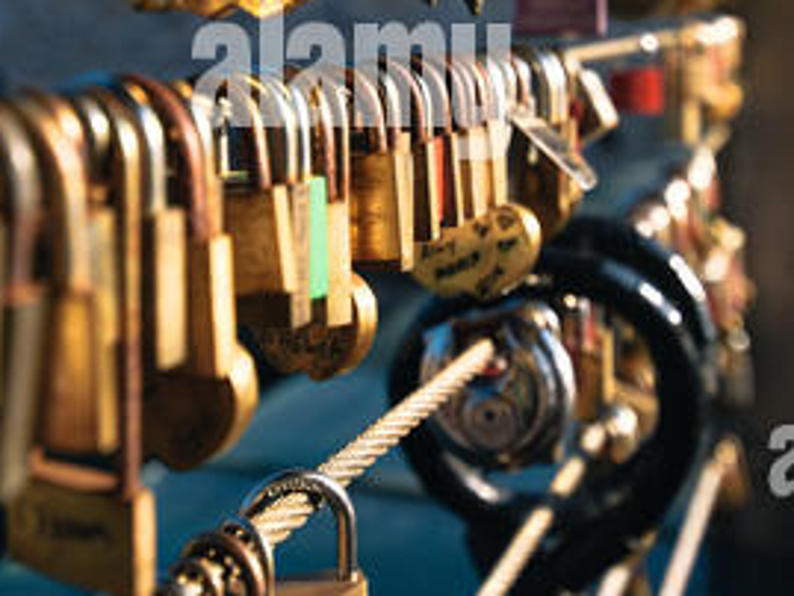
**Does the camera see the love lock seen at 506,387 at a greater distance than the padlock seen at 81,491? Return a boolean.**
true

**Which of these is closer to the viewer: the surface at 600,532 or the surface at 152,311? Tell me briefly.**
The surface at 152,311 is nearer the lens.

**Say the depth of the surface at 113,128. Tell me briefly.**
0.514 m, roughly.

**how far is it the padlock seen at 81,491 to the love lock seen at 506,387
Tell me briefly.**
Around 0.366 m.

**In this picture, how far from the camera is the surface at 128,246? Tell me briefly.**
I'd estimate 0.508 m.

**Any idea how far the surface at 113,128 is from the surface at 152,311? Tell me briefly.**
About 0.047 m, straight-line.

**Please give distance of the surface at 128,246 from the surface at 600,532. Tell me briefly.**
Best guess: 0.437 m.

